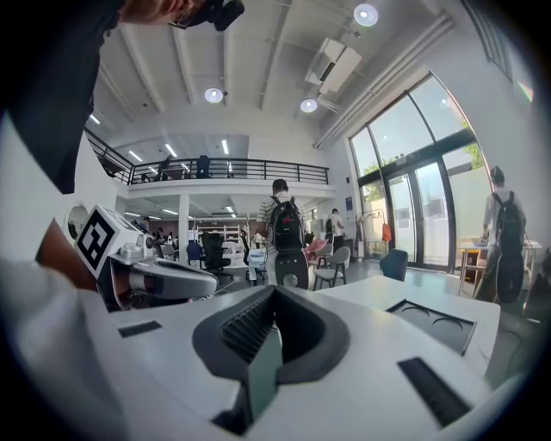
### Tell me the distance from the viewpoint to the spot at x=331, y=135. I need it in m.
Roughly 4.228 m.

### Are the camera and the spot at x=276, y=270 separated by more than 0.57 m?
Yes.

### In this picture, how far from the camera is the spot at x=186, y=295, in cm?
Roughly 12.1 cm.

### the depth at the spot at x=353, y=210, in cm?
Roughly 383.9 cm.

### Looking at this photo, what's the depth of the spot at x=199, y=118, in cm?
Roughly 381.7 cm.

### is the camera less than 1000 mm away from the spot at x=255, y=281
No.

